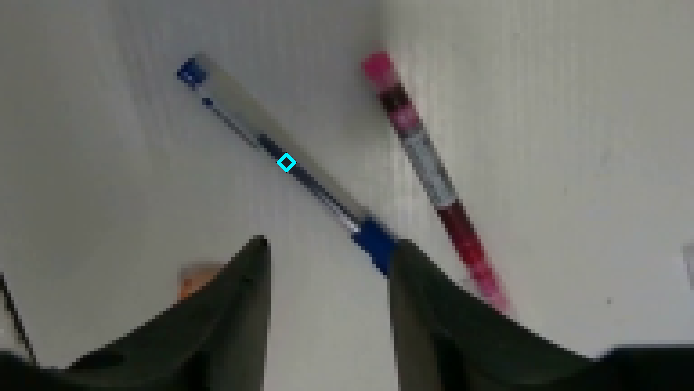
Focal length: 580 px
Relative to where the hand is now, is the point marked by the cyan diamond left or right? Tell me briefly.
Left.
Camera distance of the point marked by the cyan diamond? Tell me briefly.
20.4 cm.
